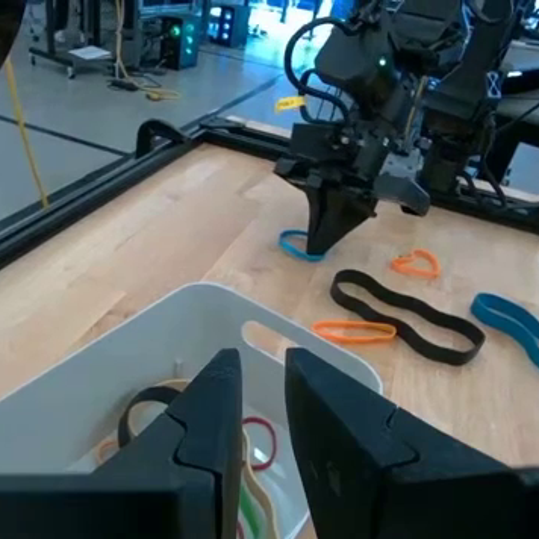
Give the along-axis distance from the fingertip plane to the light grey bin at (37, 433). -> ~0.112 m
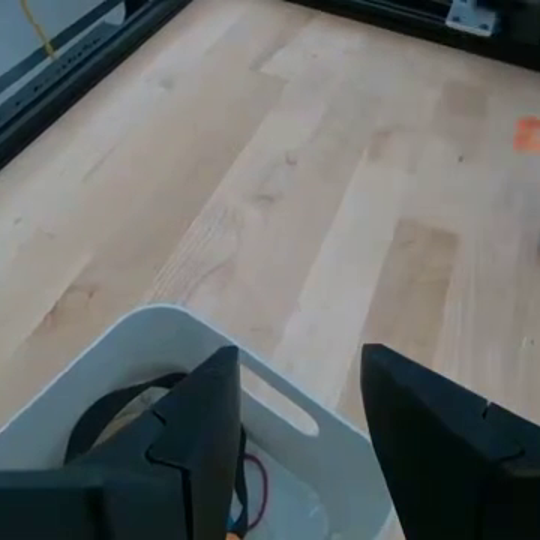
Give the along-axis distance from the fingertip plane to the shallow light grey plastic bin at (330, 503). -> ~0.094 m
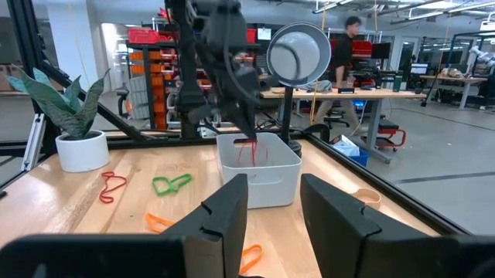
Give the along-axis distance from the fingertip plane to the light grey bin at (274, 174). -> ~0.273 m
